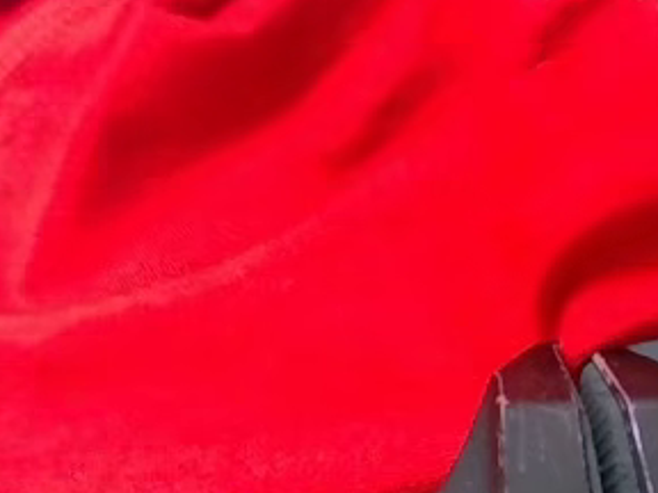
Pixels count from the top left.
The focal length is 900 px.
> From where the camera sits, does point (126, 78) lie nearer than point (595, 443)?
nope
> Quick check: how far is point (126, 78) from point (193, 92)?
1.1 cm
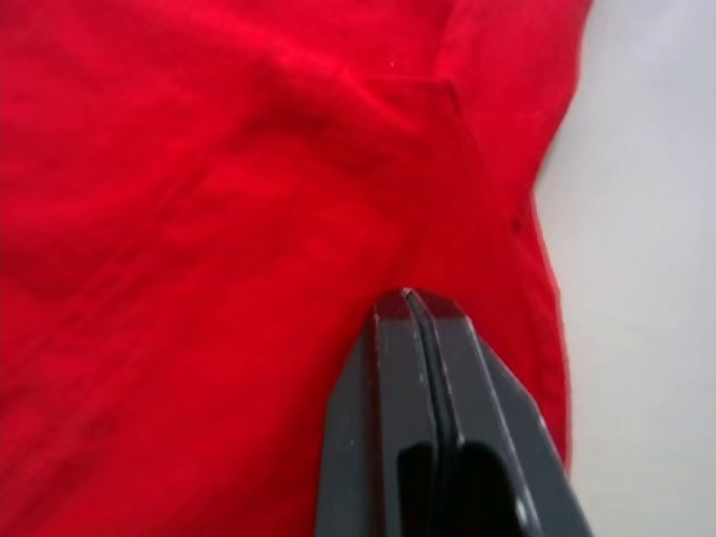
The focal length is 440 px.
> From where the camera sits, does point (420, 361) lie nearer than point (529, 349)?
yep
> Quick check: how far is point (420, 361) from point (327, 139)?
6.6 cm
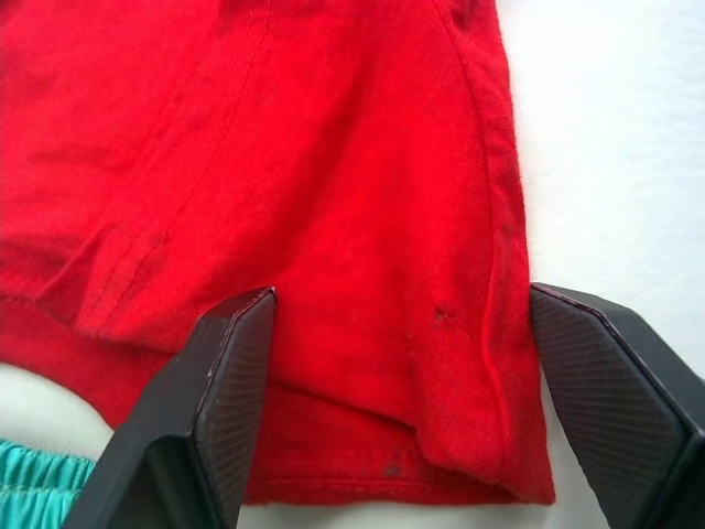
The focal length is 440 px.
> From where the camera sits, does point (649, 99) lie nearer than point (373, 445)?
nope
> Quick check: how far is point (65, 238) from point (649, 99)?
15.7 cm
